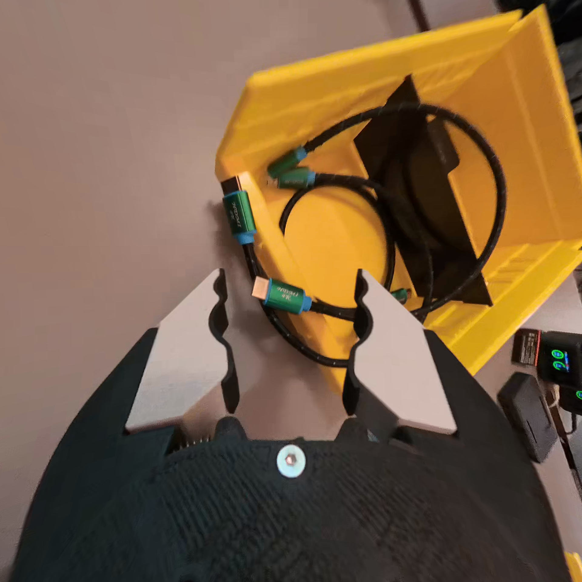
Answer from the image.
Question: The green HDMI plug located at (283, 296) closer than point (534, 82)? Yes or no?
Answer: yes

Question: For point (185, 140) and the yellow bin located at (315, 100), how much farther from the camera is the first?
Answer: 47 millimeters

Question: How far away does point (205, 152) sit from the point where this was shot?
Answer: 203 millimeters

